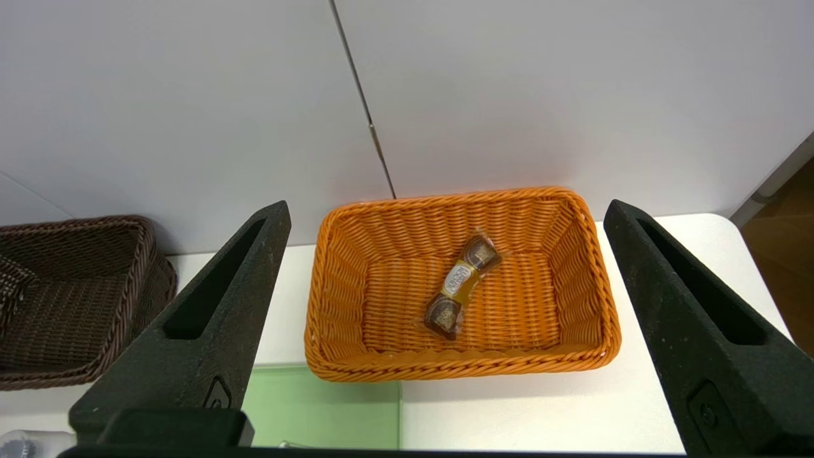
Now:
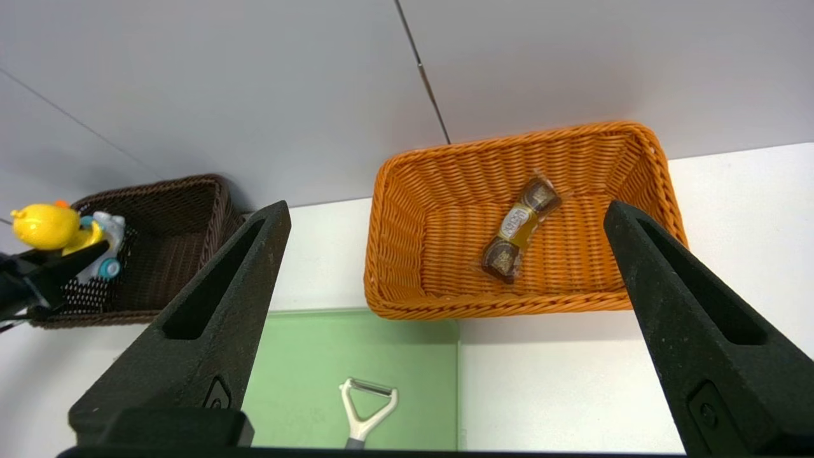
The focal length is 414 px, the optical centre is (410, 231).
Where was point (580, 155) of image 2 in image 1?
[518, 216]
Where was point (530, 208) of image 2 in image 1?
[472, 266]
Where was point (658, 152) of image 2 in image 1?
[588, 219]
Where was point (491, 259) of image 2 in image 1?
[434, 315]
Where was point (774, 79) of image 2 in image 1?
[680, 161]
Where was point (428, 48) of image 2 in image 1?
[380, 110]
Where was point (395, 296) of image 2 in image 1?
[337, 355]
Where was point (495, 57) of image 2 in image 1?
[444, 124]
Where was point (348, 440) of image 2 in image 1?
out of view
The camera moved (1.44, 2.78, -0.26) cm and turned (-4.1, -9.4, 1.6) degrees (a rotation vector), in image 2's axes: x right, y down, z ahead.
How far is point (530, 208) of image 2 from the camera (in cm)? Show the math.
In image 1: (472, 266)
Lens distortion: small
Without the rotation = (472, 266) rotated by (4.1, 9.4, -1.6) degrees = (544, 234)
Shift in y = 234 − 208 = 26 px
Pixels from centre = 234 − 231 = 3 px
Depth = (focal length × move down − pixels from centre × move ahead) ÷ shift = (414 × 2.78 − 3 × (-0.26)) ÷ 26 = (1150.92 − (-0.78)) ÷ 26 = 1151.7 ÷ 26 = 44.3 cm
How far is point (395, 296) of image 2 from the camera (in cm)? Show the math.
In image 1: (337, 355)
Lens distortion: small
Without the rotation = (337, 355) rotated by (4.1, 9.4, -1.6) degrees = (409, 323)
Shift in y = 323 − 296 = 27 px
Pixels from centre = 323 − 231 = 92 px
Depth = (focal length × move down − pixels from centre × move ahead) ÷ shift = (414 × 2.78 − 92 × (-0.26)) ÷ 27 = (1150.92 − (-23.92)) ÷ 27 = 1174.84 ÷ 27 = 43.5 cm
